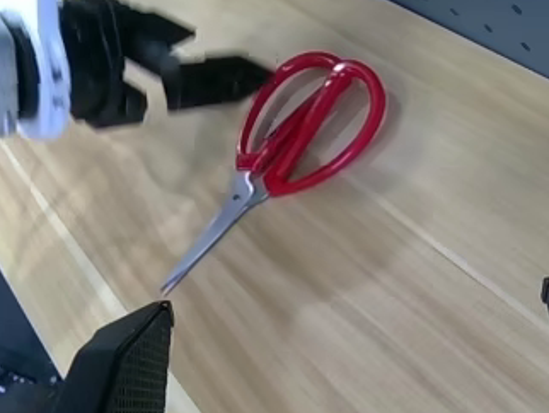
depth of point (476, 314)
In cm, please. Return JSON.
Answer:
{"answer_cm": 29.1}
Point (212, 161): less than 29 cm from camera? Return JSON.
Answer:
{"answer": false}
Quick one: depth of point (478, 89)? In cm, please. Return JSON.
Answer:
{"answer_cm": 34.8}
